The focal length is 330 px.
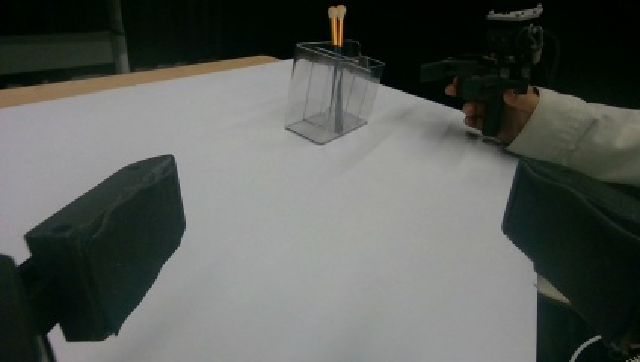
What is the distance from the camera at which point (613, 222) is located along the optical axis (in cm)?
6.1

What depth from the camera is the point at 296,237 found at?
254mm

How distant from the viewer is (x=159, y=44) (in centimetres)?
237.2

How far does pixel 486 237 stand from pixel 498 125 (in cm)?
23.7

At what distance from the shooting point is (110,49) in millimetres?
1658

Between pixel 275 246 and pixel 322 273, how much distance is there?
41 millimetres

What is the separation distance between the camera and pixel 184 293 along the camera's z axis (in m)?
0.195

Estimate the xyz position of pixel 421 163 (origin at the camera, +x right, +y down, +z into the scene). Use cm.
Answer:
(12.5, -2.2, 40.3)

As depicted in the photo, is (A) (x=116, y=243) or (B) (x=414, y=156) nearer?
(A) (x=116, y=243)

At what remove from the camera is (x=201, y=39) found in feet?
8.714

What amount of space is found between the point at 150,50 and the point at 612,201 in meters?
2.777

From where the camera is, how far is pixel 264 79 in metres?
0.569

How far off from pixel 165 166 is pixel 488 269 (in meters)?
0.265

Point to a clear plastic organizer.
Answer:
[308,91]

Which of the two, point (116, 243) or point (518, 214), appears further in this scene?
point (518, 214)

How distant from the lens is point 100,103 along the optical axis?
379 mm

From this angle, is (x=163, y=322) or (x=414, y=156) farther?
(x=414, y=156)

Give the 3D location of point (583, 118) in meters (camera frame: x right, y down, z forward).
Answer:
(0.335, -0.080, 0.414)
